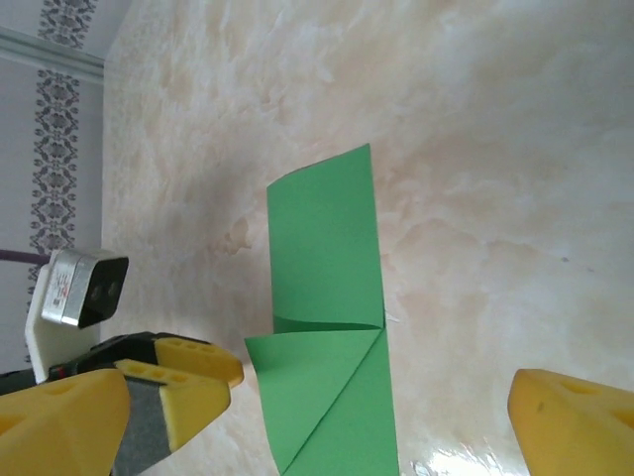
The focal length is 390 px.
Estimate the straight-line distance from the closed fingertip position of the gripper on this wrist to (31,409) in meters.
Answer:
0.058

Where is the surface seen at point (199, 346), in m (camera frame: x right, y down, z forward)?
(-0.083, 0.073, 0.274)

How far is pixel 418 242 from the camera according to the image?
184 mm

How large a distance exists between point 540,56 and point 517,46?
0.036ft

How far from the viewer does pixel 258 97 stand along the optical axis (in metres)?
0.302

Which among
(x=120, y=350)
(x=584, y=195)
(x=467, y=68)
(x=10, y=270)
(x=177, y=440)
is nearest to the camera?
(x=584, y=195)

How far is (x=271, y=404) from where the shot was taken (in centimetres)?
25.5

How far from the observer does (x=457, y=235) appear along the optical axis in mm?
169

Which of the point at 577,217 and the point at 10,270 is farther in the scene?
the point at 10,270

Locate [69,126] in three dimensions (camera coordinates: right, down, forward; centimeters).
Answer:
(-49.2, -23.0, 76.6)

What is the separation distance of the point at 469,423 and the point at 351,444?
0.252ft

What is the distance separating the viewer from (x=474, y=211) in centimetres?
16.4

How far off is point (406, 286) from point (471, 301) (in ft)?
0.109

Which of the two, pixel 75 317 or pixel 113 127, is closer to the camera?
pixel 75 317

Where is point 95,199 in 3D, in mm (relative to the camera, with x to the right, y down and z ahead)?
(-444, -85, 776)

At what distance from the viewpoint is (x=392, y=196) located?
19.8 cm

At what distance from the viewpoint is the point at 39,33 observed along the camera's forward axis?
2.312ft

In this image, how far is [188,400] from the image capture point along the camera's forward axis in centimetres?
20.6

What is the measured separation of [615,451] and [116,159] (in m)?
0.729

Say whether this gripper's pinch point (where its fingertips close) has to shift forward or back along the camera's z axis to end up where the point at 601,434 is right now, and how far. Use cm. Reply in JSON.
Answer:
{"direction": "back", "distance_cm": 2.8}

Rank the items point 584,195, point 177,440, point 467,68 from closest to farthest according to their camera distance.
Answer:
1. point 584,195
2. point 467,68
3. point 177,440

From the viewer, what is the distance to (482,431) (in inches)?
6.17

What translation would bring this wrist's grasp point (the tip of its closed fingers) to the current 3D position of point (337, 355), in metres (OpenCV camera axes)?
(0.011, 0.029, 0.129)

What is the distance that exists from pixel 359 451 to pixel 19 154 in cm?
80.6

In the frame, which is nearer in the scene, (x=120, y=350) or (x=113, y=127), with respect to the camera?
(x=120, y=350)

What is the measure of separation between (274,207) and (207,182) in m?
0.119

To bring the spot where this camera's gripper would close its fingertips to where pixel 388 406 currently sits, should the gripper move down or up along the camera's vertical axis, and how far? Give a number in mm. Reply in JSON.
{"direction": "down", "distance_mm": 47}
